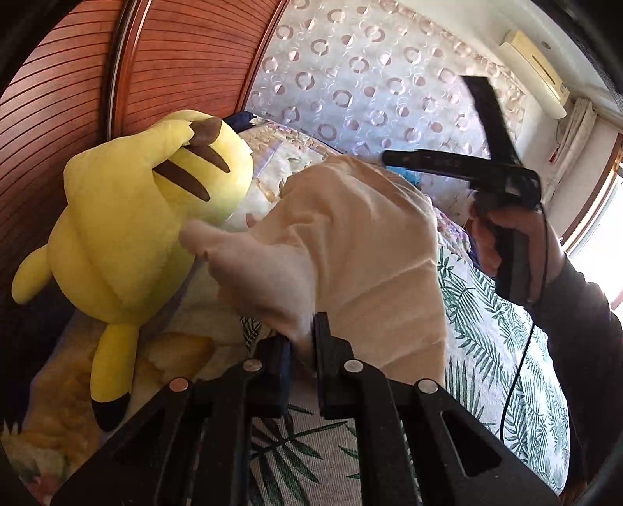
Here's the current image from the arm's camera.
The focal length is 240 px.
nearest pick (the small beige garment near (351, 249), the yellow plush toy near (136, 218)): small beige garment
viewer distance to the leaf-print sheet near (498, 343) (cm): 22.1
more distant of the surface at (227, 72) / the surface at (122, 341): surface at (227, 72)
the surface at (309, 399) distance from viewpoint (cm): 11.4
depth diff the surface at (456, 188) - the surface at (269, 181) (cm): 106.5
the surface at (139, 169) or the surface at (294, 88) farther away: surface at (294, 88)
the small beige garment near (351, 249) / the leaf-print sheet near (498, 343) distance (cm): 25.5
